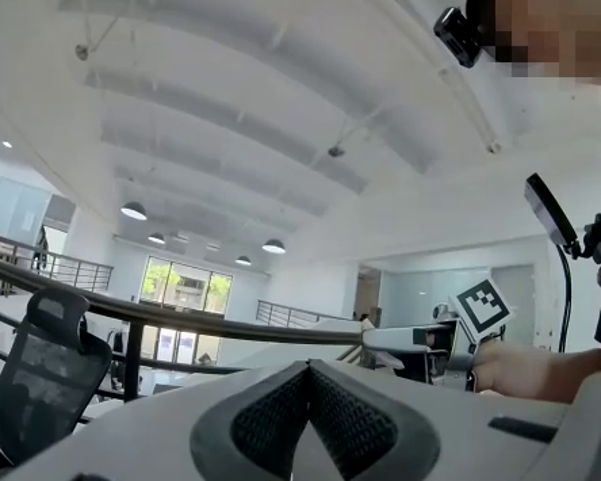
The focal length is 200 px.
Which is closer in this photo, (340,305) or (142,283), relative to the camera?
(340,305)

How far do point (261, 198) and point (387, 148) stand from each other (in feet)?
11.04

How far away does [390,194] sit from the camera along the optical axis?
376.8cm

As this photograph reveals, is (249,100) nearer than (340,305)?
Yes

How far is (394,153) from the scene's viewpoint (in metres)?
2.94

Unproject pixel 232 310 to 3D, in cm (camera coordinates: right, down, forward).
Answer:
(-235.5, 237.9, 657.9)

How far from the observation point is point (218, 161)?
4369 mm

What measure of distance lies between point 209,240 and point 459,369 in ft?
24.35

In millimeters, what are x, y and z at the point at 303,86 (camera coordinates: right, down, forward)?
(26, -1861, 2183)

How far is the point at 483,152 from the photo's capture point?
2.34 m

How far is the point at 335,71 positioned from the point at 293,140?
5.086 feet

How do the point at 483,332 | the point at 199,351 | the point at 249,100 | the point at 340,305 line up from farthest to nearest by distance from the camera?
the point at 199,351
the point at 340,305
the point at 249,100
the point at 483,332

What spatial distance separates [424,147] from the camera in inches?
110.24

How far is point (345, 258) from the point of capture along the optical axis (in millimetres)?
4303

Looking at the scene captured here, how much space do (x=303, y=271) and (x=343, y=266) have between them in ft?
4.97

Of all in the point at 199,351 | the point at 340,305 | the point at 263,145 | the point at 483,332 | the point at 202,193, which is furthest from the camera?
the point at 199,351

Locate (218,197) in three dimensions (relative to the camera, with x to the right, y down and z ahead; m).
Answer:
(-2.283, -1.231, 5.528)

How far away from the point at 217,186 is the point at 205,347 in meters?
6.09

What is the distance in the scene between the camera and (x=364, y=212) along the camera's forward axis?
4243 millimetres

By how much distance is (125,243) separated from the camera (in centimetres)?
583.1

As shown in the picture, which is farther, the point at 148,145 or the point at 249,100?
the point at 148,145

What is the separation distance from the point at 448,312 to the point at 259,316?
23.604 ft

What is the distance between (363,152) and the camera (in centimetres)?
340.3
